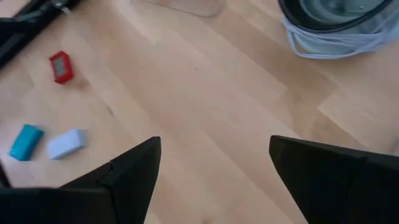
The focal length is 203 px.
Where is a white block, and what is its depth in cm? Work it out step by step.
Location: (65, 143)
Edge pixels: (48, 153), (84, 135)
Span in pixels = √((84 - 48)² + (153 - 135)²) = 40 px
Actual span ≈ 6.9 cm
Depth = focal length × actual span / span in pixels = 203 × 6.9 / 40 = 35.0 cm
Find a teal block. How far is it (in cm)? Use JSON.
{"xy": [26, 142], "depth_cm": 37.2}
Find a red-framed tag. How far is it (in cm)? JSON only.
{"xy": [60, 66], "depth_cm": 40.8}
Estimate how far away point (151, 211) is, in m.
0.308
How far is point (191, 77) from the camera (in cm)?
35.1
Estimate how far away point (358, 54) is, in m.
0.300
